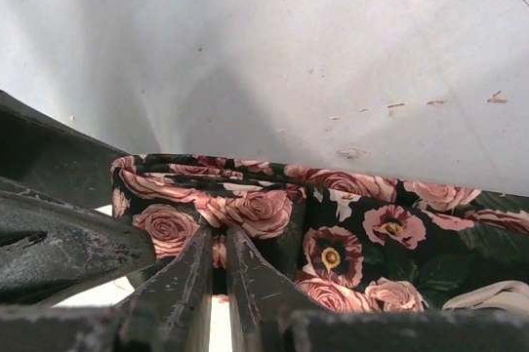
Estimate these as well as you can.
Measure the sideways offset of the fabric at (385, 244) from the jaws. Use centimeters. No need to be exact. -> right by 5
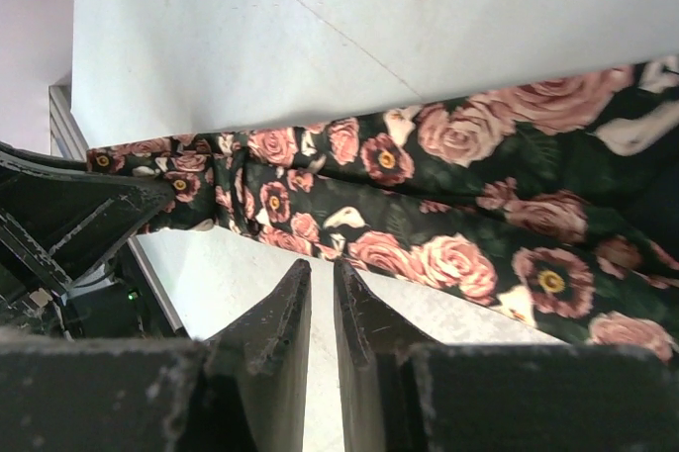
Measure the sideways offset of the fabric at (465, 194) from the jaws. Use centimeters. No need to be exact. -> right by 5
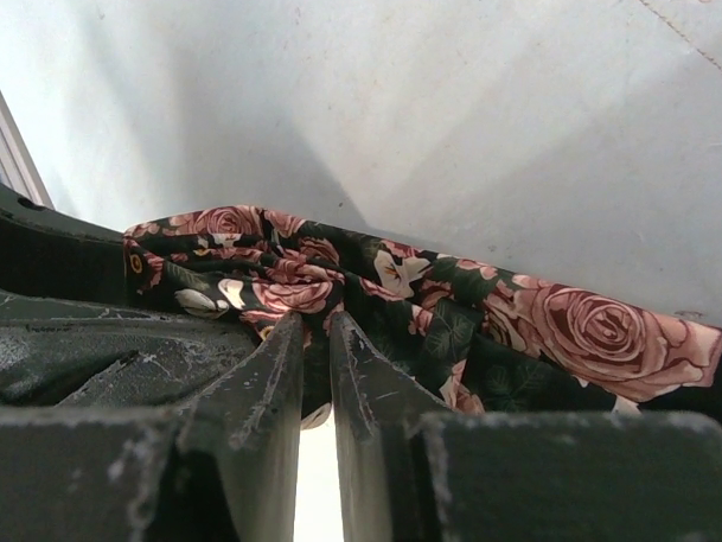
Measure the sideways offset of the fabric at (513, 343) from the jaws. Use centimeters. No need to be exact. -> right by 5
